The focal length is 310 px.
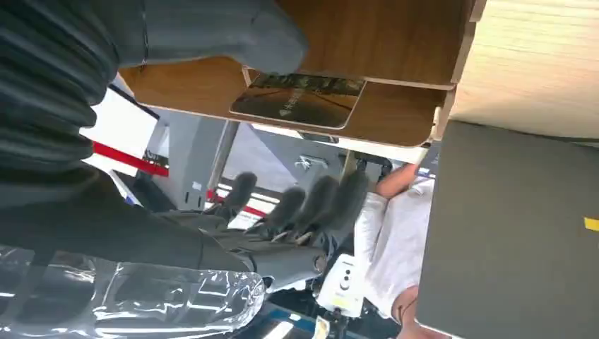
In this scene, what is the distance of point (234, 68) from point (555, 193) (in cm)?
35.7

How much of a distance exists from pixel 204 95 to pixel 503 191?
12.75 inches

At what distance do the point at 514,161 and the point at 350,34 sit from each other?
31.1cm

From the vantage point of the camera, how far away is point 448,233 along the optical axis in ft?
1.023

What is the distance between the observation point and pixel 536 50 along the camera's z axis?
0.236 metres

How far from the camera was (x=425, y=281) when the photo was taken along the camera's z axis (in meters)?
0.288

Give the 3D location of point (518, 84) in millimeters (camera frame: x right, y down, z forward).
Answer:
(205, -82, 284)

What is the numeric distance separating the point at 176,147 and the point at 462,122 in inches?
49.39

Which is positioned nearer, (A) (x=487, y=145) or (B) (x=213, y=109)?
(B) (x=213, y=109)

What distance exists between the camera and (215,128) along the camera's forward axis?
4.869 ft

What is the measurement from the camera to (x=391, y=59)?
0.452ft

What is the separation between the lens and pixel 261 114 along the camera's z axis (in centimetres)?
13.3

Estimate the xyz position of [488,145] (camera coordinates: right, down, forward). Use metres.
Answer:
(0.228, -0.032, 0.367)

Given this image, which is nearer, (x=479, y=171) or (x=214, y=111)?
(x=214, y=111)

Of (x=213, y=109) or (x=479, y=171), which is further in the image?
(x=479, y=171)

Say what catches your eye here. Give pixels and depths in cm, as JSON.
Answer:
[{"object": "brown-and-gold card", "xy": [300, 101], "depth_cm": 13.5}]

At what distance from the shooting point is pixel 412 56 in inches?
5.37

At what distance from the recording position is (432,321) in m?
0.266
